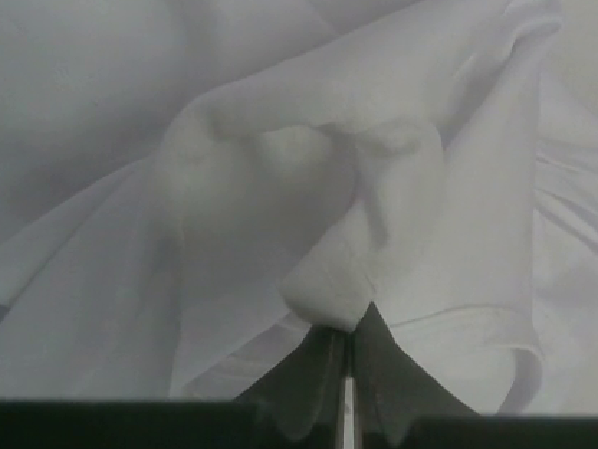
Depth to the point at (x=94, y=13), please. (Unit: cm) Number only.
16.7
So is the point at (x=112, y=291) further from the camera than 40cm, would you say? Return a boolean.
false
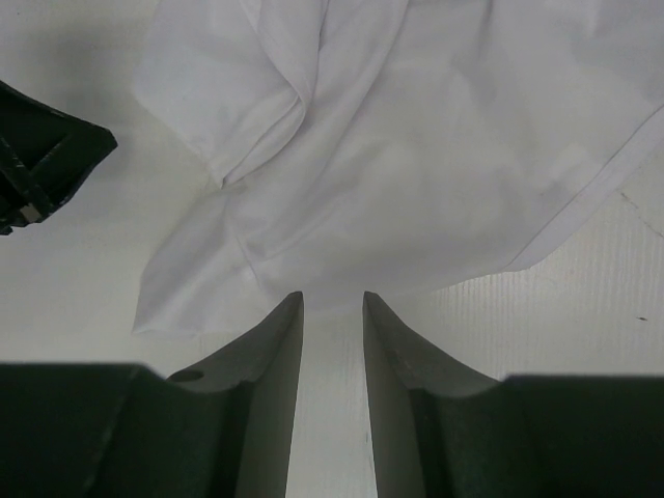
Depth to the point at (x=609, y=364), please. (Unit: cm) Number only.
23.8
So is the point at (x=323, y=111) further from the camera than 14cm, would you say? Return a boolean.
true
